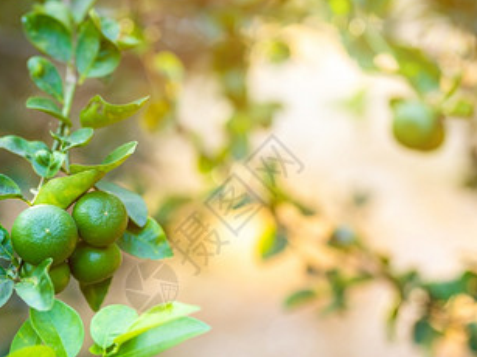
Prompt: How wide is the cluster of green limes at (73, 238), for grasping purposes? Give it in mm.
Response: 69 millimetres.

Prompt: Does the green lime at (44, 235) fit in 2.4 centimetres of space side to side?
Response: No.

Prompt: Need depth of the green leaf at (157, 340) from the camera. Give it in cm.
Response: 59.0 centimetres.

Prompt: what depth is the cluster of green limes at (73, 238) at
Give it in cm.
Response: 58.1 centimetres.

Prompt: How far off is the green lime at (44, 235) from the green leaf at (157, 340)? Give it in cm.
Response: 9.8 centimetres.

